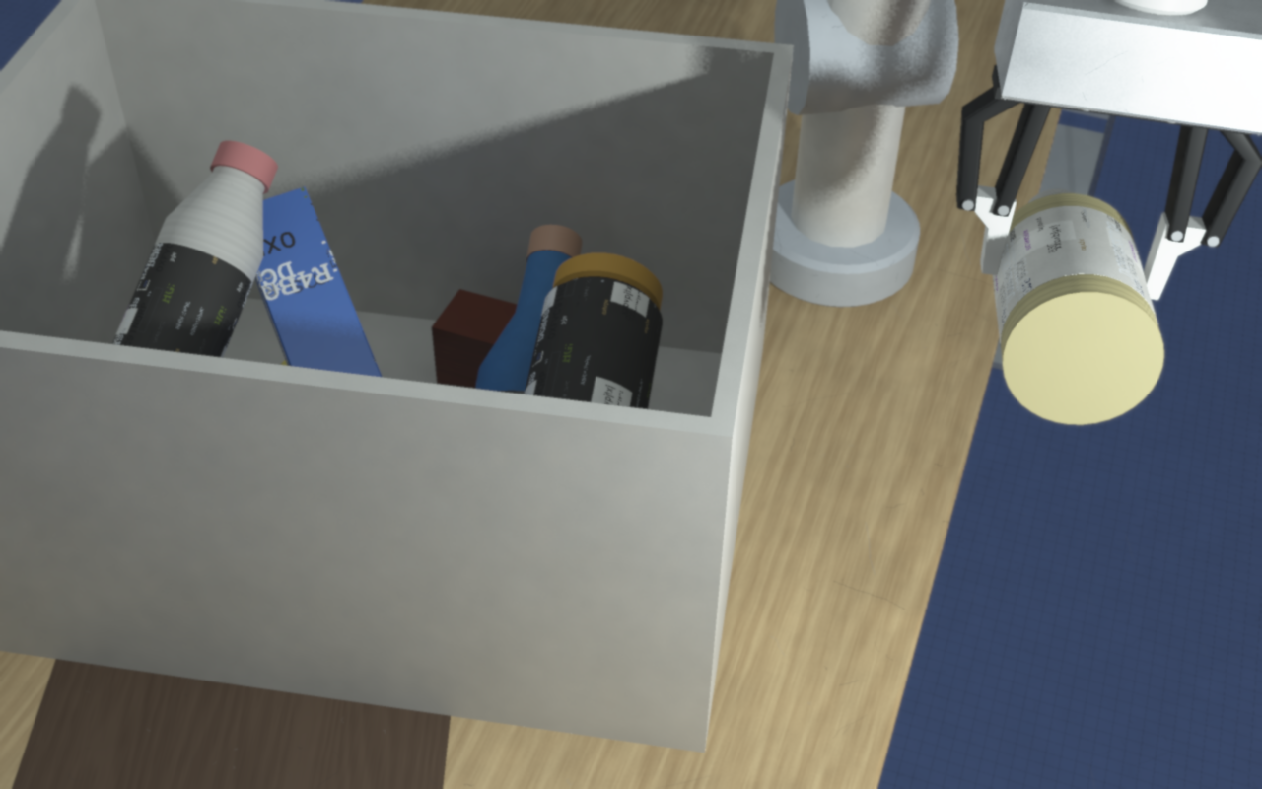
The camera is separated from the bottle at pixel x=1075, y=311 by 61 centimetres.
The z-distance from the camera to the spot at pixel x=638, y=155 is 87 centimetres.
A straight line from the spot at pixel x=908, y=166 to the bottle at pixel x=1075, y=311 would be 53 centimetres long.
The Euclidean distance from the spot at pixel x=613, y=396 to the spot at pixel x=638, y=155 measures 19 centimetres.
